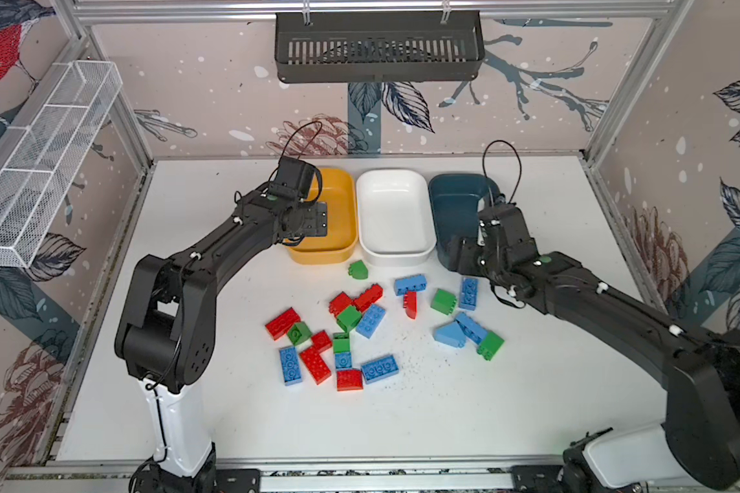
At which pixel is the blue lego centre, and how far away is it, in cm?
(369, 325), 92.6 cm
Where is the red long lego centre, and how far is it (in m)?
(374, 294), 0.952 m
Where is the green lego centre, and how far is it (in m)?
(349, 318), 0.917 m
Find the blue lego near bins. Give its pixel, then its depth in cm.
(403, 285), 97.1 cm
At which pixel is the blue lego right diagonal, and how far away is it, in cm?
(474, 329), 90.3 cm
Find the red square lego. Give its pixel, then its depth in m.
(341, 301), 0.953 m
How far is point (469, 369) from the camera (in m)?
0.89
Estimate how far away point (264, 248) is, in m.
0.68
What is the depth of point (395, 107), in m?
1.18
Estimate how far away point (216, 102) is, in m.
1.16
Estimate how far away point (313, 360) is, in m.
0.87
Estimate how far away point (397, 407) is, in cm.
84.3
